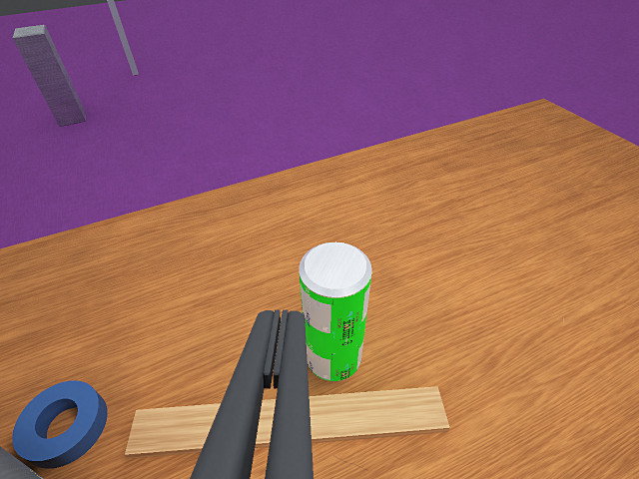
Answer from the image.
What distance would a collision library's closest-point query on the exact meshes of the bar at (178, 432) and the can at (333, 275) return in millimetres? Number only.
14
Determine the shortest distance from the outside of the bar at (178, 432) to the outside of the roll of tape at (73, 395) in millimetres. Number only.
27
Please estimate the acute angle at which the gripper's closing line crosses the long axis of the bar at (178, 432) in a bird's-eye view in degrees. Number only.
4
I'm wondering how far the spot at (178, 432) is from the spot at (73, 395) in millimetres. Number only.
98
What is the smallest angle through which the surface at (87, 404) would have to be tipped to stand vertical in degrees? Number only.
90
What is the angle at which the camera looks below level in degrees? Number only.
45
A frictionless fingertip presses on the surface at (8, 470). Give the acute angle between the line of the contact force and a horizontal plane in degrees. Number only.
34
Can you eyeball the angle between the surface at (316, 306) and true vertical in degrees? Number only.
0
